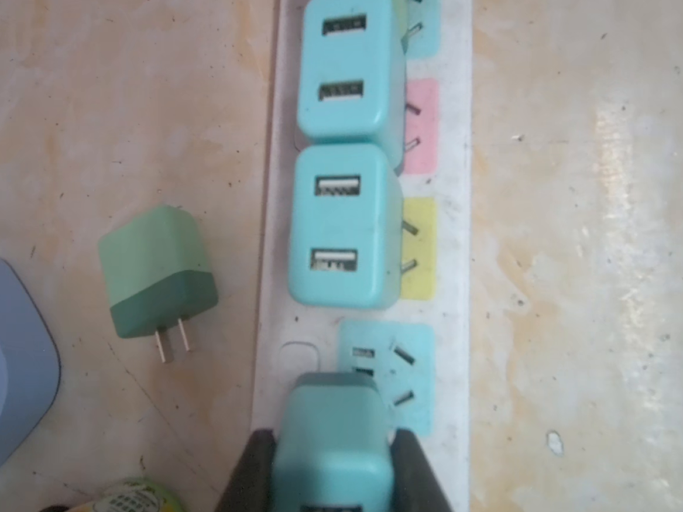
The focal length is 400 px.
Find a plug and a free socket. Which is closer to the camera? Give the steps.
Plug: pixel (331, 481), depth ~ 7.6 cm
Free socket: pixel (395, 368), depth ~ 13.6 cm
Compare the depths: 7.6 < 13.6
Closer: plug
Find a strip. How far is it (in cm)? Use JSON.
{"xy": [452, 247], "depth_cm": 13.6}
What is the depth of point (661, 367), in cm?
14.1
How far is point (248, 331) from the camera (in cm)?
18.4
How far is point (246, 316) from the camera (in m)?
0.185
